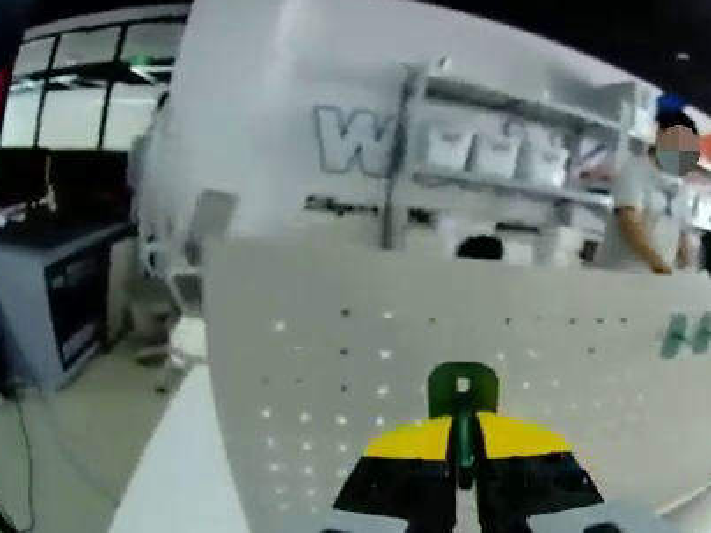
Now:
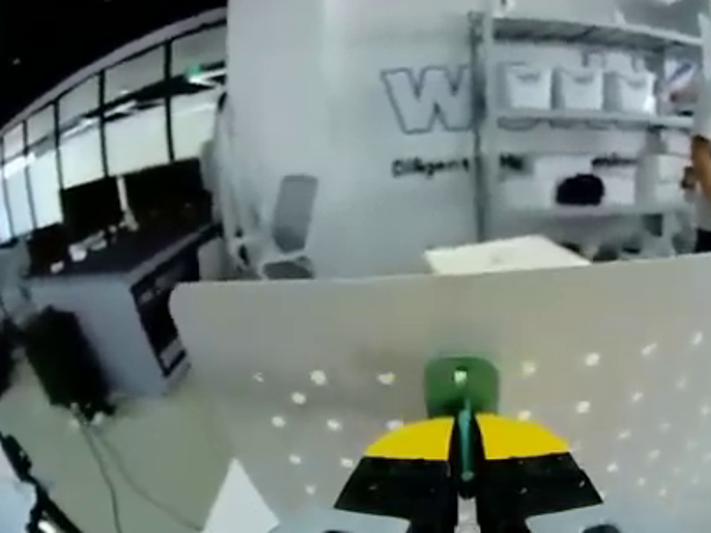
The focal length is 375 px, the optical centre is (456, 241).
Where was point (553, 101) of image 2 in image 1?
[468, 163]
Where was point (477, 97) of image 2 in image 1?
[398, 148]
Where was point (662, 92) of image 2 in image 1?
[574, 168]
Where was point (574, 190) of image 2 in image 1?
[475, 249]
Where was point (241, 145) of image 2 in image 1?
[173, 148]
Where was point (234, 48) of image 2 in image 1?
[187, 50]
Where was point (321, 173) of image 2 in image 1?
[240, 193]
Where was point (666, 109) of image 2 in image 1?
[574, 185]
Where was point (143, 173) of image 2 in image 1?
[69, 153]
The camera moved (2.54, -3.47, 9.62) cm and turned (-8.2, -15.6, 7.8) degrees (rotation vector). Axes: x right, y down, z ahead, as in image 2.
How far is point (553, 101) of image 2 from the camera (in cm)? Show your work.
Same point in image 1: (468, 163)
Lens distortion: too large to triangulate
Depth ≈ 194.3 cm
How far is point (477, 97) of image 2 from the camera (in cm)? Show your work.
Same point in image 1: (398, 148)
Lens distortion: too large to triangulate
Depth ≈ 241.4 cm
